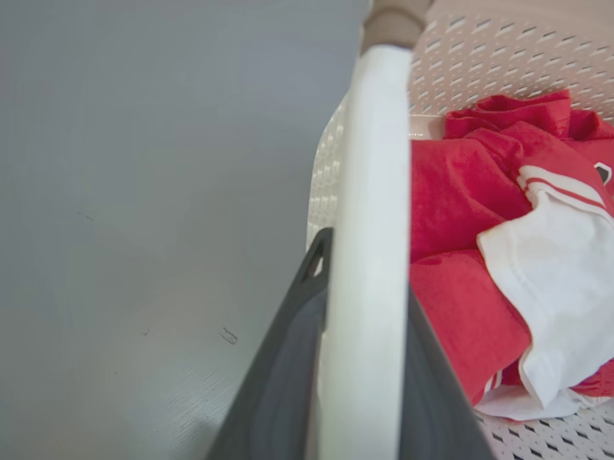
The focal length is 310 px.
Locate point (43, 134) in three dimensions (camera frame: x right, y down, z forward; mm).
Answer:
(-264, -96, 325)

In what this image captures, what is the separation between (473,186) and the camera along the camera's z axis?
142mm

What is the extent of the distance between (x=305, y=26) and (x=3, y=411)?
1.582 ft

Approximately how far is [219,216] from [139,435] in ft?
0.642

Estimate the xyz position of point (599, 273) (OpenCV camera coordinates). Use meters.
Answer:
(0.146, 0.022, 0.138)

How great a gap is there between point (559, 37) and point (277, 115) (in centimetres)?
23.8

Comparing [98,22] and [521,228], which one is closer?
[521,228]

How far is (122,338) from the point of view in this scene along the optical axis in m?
0.289

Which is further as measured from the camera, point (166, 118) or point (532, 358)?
point (166, 118)

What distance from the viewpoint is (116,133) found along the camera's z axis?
340 millimetres

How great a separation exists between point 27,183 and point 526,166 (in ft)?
1.386

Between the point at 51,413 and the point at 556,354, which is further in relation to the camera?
the point at 51,413

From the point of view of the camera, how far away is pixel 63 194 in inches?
12.87

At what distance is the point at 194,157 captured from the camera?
13.47 inches

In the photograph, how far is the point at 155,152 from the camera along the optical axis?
0.345 m

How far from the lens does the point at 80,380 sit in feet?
0.918

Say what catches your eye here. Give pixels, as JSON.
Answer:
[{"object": "white side handle", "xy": [372, 160]}]

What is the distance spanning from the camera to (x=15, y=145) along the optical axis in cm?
31.8
